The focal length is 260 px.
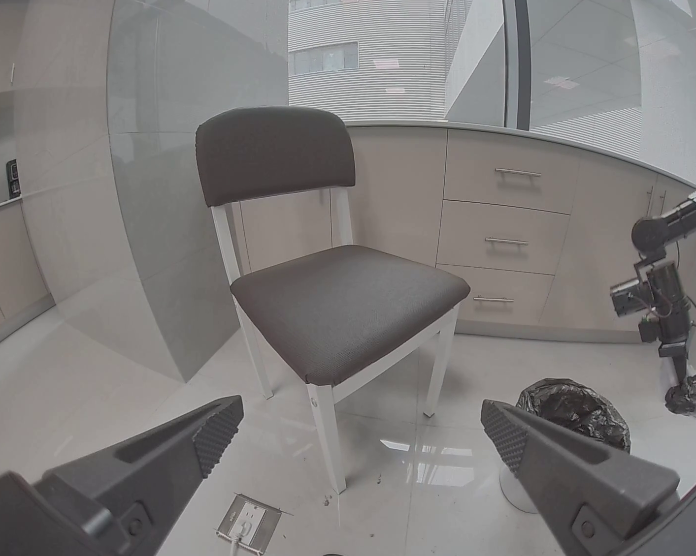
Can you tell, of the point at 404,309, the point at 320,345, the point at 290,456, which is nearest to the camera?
the point at 320,345

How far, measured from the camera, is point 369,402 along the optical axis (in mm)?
740

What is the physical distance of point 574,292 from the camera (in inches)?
29.90

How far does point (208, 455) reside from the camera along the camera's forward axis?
2.66 inches

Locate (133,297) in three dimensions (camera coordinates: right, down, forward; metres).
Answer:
(-0.656, 0.059, 0.642)

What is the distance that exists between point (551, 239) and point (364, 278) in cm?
70.4

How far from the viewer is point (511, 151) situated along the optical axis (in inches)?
25.12

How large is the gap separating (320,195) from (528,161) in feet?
2.259

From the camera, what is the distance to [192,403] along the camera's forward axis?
0.712m

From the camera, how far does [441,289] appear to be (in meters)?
0.448

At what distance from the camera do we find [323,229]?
911 millimetres

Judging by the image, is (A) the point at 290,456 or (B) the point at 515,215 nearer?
(A) the point at 290,456

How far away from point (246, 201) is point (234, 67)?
22.64 inches

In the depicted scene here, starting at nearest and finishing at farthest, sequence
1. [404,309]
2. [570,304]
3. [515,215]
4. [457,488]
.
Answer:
[404,309]
[457,488]
[515,215]
[570,304]

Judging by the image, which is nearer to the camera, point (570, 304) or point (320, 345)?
point (320, 345)

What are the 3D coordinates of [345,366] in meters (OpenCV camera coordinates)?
(-0.004, 0.109, 0.305)

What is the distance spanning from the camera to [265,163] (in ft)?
1.660

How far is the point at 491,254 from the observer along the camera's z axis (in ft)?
2.614

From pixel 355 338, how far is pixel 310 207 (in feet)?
2.153

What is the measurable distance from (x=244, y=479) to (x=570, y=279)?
3.969ft

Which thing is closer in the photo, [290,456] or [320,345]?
[320,345]

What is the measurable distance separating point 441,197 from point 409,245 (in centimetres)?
19.6

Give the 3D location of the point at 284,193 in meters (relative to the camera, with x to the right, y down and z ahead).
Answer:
(-0.147, -0.197, 0.567)
